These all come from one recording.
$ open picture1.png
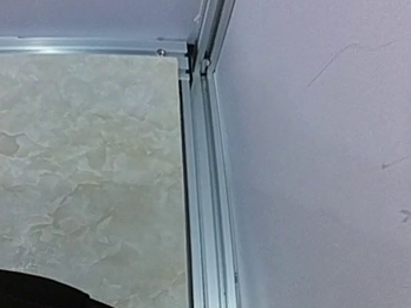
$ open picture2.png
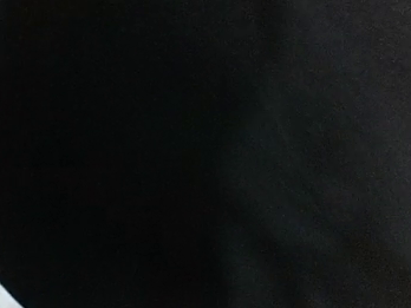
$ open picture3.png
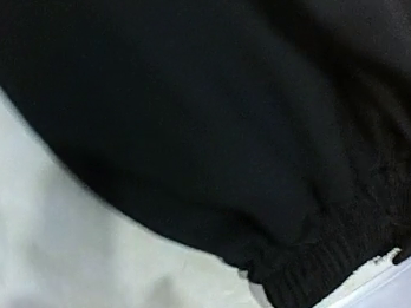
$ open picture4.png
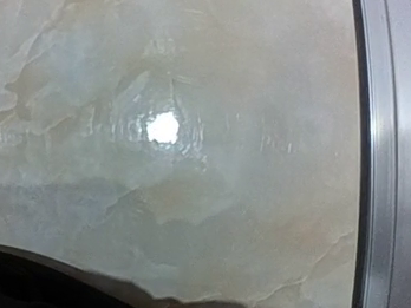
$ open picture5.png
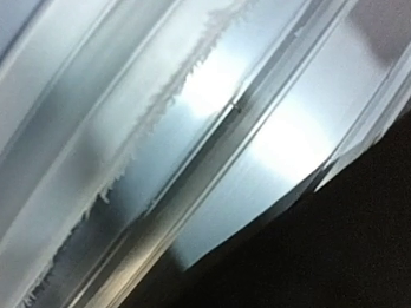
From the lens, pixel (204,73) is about 8 centimeters away.
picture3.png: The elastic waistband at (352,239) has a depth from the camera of 20 centimeters.
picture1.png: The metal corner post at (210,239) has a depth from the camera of 41 centimeters.
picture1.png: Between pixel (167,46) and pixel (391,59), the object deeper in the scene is pixel (167,46).
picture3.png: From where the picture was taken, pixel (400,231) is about 21 centimeters away.
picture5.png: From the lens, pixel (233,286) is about 9 centimeters away.
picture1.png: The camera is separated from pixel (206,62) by 53 centimeters.
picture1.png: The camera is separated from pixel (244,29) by 41 centimeters.
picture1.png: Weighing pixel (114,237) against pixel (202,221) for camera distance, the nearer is pixel (114,237).
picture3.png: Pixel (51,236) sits 19 centimeters from the camera.
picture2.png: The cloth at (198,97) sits 7 centimeters from the camera.
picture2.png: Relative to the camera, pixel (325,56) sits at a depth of 7 centimeters.
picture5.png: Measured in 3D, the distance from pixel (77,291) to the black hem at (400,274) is 9 centimeters.
